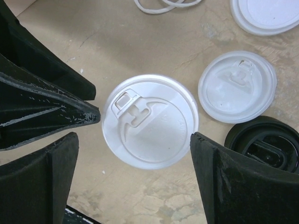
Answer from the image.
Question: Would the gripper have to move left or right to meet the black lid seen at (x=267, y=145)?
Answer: right

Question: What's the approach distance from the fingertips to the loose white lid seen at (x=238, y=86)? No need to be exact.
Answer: 4 inches

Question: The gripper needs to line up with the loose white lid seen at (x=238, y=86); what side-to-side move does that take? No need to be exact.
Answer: right by 5 inches

